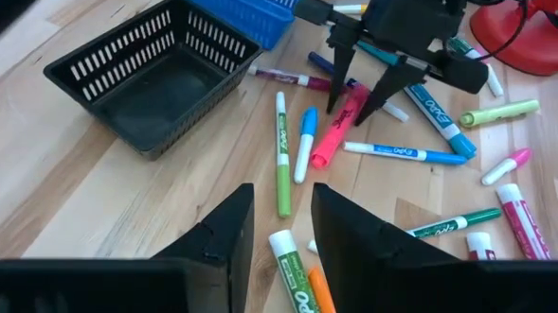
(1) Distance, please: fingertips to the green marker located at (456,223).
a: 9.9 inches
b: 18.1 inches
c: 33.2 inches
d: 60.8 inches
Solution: a: 9.9 inches
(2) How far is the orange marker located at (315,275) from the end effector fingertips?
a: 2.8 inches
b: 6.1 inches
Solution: b: 6.1 inches
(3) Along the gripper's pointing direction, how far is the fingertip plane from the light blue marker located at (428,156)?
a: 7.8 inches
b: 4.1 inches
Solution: a: 7.8 inches
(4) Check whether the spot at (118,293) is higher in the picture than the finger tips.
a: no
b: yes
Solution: a: no
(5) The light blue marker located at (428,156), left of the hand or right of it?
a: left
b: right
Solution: b: right
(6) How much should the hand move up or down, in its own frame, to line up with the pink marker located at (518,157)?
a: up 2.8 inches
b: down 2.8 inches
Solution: b: down 2.8 inches
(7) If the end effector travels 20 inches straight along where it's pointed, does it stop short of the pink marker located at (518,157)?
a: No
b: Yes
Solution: a: No
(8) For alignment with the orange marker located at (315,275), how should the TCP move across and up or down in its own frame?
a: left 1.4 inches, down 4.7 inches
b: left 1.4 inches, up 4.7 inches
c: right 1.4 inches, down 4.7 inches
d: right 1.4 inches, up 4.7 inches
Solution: c: right 1.4 inches, down 4.7 inches
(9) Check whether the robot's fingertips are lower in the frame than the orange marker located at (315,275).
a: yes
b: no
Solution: b: no
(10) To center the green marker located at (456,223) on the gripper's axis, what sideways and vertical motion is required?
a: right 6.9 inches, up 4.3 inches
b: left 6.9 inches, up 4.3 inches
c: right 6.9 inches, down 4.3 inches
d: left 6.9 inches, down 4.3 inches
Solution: c: right 6.9 inches, down 4.3 inches
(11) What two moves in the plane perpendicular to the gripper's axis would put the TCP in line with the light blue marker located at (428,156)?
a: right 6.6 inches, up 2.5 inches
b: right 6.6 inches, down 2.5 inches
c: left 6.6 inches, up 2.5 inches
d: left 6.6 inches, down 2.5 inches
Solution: b: right 6.6 inches, down 2.5 inches
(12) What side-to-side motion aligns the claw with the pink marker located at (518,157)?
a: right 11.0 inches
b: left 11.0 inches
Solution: a: right 11.0 inches
